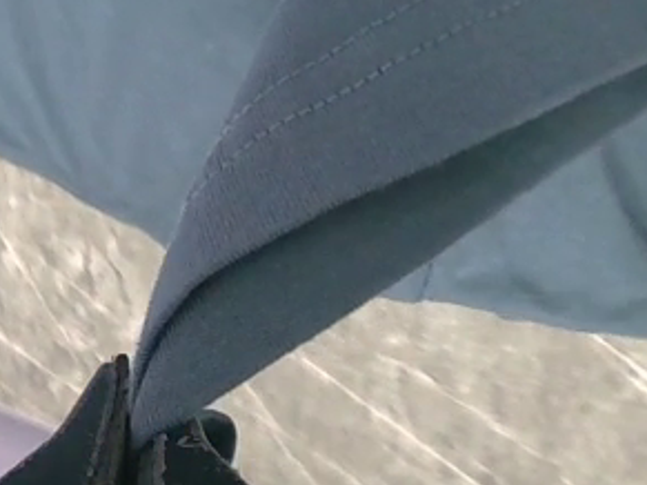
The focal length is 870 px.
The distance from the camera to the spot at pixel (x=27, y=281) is forty-five centimetres.
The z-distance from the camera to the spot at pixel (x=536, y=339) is thirty-eight centimetres.
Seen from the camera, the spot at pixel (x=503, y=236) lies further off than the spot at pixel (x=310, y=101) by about twenty-two centimetres.
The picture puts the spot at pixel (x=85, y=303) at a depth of forty-four centimetres.
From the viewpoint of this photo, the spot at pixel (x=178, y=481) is nine centimetres away.
